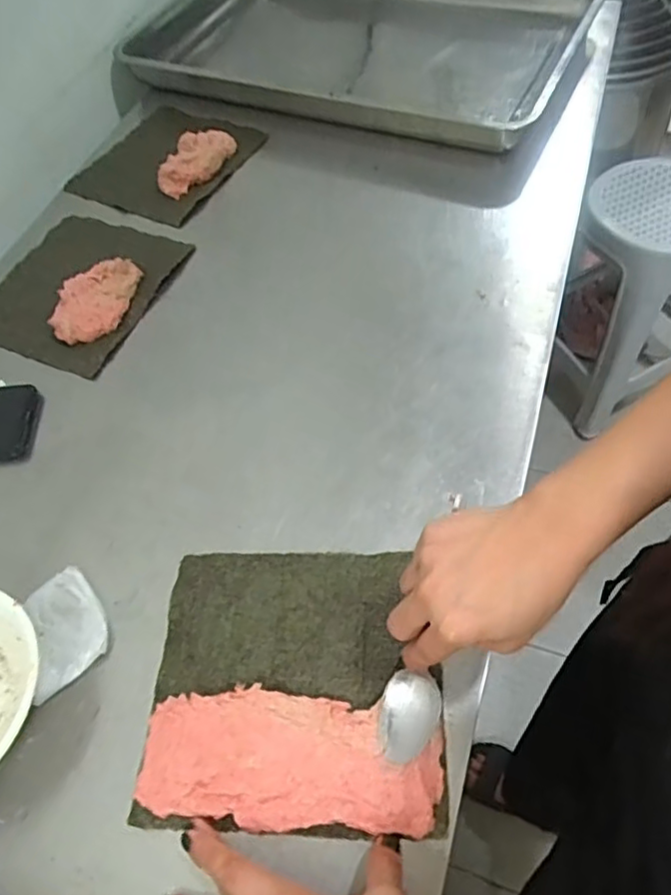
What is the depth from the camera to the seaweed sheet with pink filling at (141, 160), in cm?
76.1
